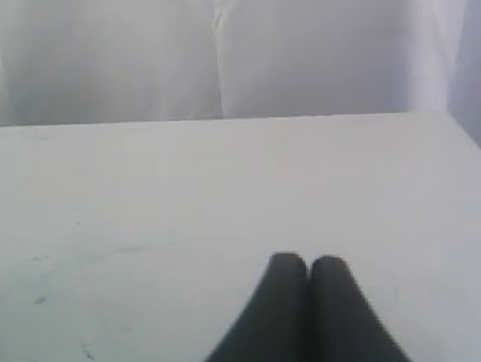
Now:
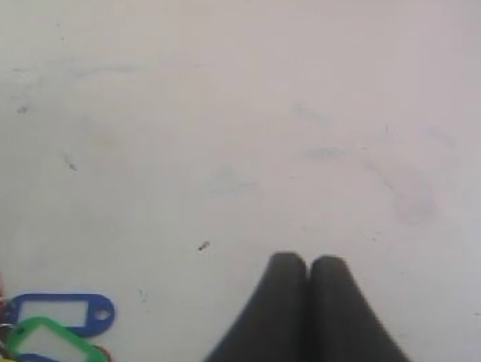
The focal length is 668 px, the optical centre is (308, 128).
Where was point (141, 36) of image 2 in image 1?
[153, 212]
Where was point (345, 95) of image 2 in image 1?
[351, 255]
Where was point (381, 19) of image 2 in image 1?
[380, 173]
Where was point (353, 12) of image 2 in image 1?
[353, 169]
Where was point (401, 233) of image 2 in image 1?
out of view
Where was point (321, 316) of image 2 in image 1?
on the gripper
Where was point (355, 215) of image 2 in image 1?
out of view
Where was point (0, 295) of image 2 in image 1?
out of view
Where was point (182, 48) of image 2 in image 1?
[192, 221]
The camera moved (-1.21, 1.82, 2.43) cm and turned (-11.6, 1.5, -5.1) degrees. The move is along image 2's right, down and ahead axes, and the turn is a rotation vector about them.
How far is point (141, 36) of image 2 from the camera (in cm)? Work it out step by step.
Match in image 1: (153, 212)
Lens distortion: small
Without the rotation = (153, 212) rotated by (11.6, -1.5, 5.1) degrees = (134, 62)
Parallax in y = 62 - 36 = 26 px
Pixels from centre = 62 - 128 = -66 px
Depth = (focal length * move down - pixels from centre * move ahead) / parallax = (668 * 1.82 - (-66) * 2.43) / 26 = (1215.76 - (-160.38)) / 26 = 1376.14 / 26 = 52.9 cm
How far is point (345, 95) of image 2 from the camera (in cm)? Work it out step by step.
Match in image 1: (351, 255)
Lens distortion: small
Without the rotation = (351, 255) rotated by (11.6, -1.5, 5.1) degrees = (328, 121)
Parallax in y = 121 - 95 = 26 px
Pixels from centre = 121 - 128 = -7 px
Depth = (focal length * move down - pixels from centre * move ahead) / parallax = (668 * 1.82 - (-7) * 2.43) / 26 = (1215.76 - (-17.01)) / 26 = 1232.77 / 26 = 47.4 cm
